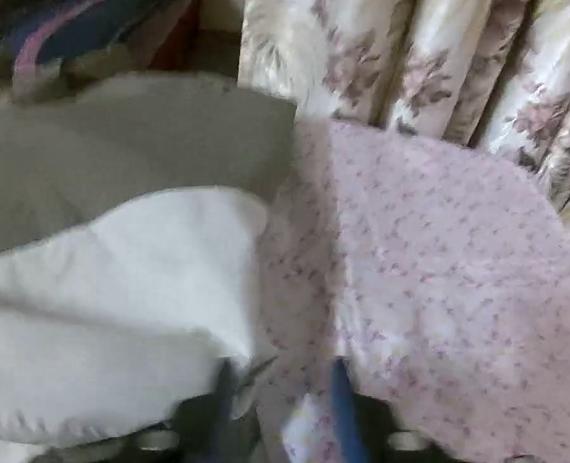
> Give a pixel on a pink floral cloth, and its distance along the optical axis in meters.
[439, 260], 0.22 metres
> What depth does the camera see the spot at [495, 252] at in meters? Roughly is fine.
0.23
